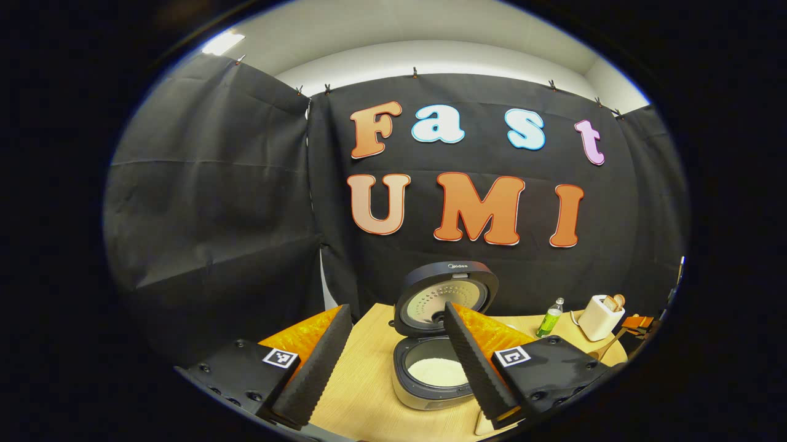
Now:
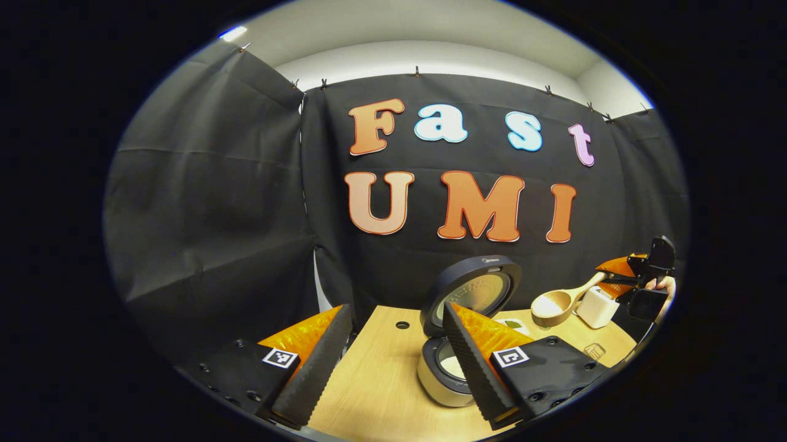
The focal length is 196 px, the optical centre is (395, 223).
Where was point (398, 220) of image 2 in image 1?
[395, 221]
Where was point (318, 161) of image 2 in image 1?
[324, 164]
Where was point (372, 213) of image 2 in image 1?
[372, 214]
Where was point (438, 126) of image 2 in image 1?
[434, 127]
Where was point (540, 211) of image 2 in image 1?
[543, 213]
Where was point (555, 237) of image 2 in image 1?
[560, 242]
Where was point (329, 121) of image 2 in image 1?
[333, 126]
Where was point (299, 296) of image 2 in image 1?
[304, 290]
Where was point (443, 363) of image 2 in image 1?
[414, 365]
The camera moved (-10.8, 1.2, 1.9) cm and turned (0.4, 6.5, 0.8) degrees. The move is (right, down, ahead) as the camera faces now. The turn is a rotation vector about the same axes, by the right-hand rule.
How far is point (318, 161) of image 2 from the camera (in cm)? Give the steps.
Match in image 1: (324, 164)
Lens distortion: too large to triangulate
Depth by eye: about 92.5 cm
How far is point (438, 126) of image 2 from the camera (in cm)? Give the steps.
Match in image 1: (434, 127)
Lens distortion: too large to triangulate
Depth by eye: about 77.0 cm
